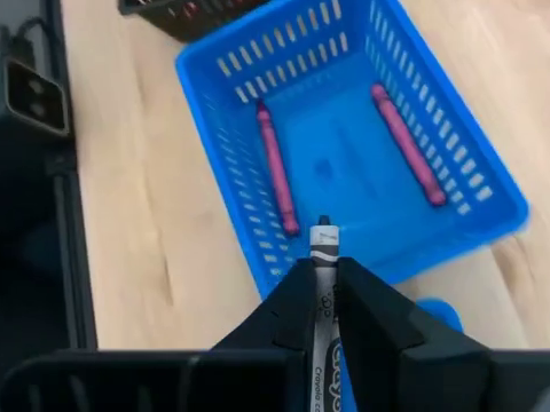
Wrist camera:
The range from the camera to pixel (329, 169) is 22.0 cm.
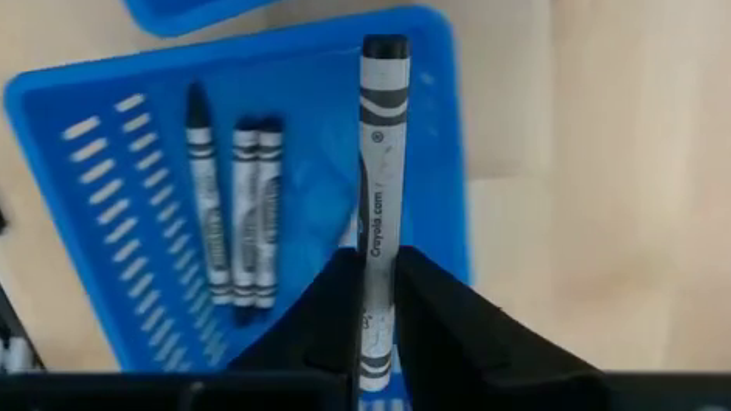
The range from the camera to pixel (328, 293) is 8.1 cm.
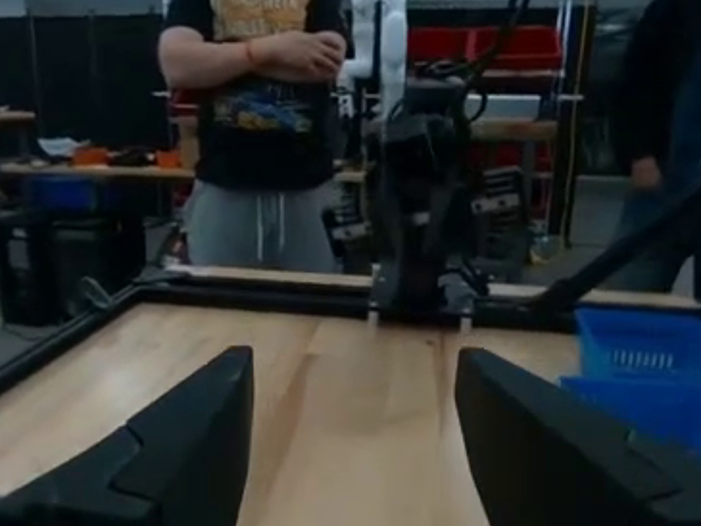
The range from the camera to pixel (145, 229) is 316.0 cm.
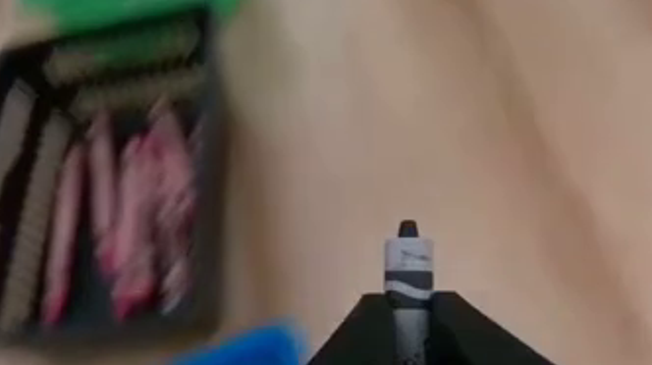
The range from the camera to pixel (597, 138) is 26.4 cm.
